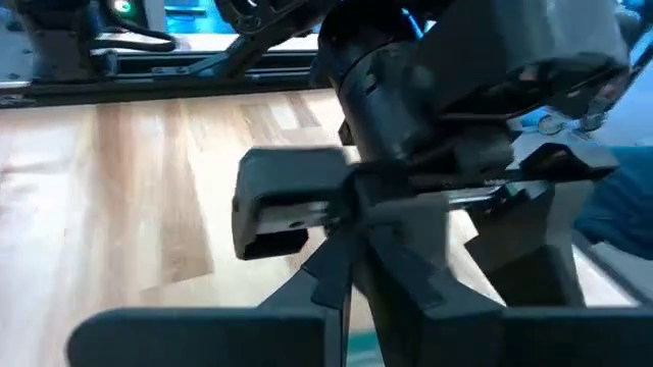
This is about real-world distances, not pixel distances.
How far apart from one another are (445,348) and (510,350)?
0.046 feet

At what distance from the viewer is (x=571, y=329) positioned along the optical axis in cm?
3.5

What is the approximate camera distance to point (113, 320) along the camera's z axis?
1.34 inches

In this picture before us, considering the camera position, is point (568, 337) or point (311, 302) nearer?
point (568, 337)

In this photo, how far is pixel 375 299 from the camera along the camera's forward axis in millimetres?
85

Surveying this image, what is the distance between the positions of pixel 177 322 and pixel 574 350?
0.043m

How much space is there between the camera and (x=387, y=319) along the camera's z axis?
7.6cm

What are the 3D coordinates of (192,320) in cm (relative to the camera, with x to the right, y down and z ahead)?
(-1.4, 1.4, 3.4)

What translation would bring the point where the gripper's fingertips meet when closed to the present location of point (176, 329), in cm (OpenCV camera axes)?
(-2.6, -0.4, -7.5)

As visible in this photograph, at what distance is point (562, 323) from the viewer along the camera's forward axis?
0.114 ft

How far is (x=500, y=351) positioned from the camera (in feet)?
0.118

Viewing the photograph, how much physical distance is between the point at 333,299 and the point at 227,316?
2.9 centimetres

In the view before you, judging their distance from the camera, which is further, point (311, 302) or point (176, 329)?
point (311, 302)

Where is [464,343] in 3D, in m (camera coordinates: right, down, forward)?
(0.018, 0.020, 0.043)

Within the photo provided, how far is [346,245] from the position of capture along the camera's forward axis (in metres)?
0.090

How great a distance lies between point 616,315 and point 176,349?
4.7cm

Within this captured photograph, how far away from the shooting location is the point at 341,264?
76mm

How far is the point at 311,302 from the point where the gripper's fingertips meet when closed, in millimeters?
53

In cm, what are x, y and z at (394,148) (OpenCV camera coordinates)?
(1.9, -1.1, 9.7)

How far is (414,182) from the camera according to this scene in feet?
0.329

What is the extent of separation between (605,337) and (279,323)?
1.38 inches
